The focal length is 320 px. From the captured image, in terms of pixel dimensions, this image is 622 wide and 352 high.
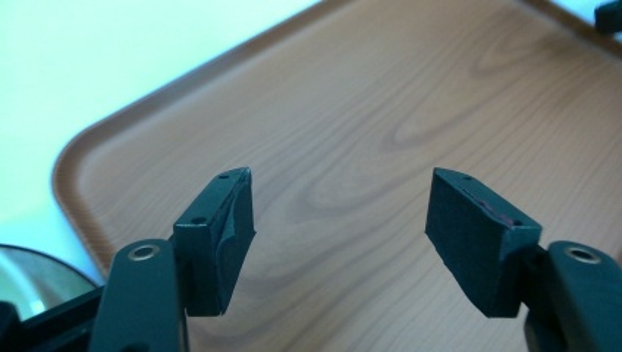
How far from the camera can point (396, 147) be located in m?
0.208

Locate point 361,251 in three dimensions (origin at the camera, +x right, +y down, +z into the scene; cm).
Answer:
(2.8, 4.2, 17.6)

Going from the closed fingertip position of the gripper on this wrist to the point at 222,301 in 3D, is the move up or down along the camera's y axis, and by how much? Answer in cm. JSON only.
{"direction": "down", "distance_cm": 2.2}

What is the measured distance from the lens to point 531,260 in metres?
0.070

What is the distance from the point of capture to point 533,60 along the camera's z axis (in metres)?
0.256

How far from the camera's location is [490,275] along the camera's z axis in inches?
2.92

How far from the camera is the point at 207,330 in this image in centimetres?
15.4

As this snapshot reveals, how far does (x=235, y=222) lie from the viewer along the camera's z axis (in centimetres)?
8.6

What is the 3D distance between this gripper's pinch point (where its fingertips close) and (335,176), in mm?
82

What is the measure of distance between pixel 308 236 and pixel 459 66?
18.0cm

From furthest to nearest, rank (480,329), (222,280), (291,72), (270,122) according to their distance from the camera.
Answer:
(291,72) → (270,122) → (480,329) → (222,280)

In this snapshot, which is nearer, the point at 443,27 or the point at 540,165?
the point at 540,165

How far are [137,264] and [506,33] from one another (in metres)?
0.318

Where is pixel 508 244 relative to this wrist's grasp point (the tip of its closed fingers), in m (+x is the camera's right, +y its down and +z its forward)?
(0.034, 0.008, -0.044)

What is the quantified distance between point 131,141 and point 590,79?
343mm

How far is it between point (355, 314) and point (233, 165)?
10.9cm

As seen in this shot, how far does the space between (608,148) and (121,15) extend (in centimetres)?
37.1

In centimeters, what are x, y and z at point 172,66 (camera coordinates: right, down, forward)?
(-9.9, -7.8, 22.5)

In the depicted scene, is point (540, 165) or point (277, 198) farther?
point (540, 165)

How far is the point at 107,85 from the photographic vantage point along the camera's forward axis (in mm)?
213

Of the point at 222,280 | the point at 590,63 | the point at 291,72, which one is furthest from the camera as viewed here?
the point at 590,63

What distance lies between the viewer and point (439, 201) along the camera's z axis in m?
0.095

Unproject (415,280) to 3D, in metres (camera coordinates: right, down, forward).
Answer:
(0.057, 0.057, 0.172)

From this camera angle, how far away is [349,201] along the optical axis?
18.9cm

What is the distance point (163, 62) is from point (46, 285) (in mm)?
156

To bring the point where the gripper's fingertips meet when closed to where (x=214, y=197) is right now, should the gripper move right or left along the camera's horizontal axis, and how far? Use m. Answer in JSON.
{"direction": "left", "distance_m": 0.035}
